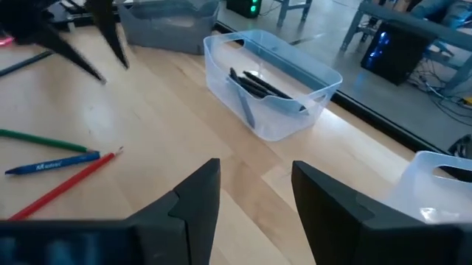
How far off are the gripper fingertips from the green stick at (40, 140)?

Approximately 30.7 cm.

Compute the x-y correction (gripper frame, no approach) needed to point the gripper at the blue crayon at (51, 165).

Move the gripper 21.5 cm left and 7.2 cm down.

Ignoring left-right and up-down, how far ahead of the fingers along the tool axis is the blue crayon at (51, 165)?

13.9 cm ahead.

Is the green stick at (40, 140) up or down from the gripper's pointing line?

For pointing at the green stick at (40, 140), the required vertical shift in the end effector's frame is down.

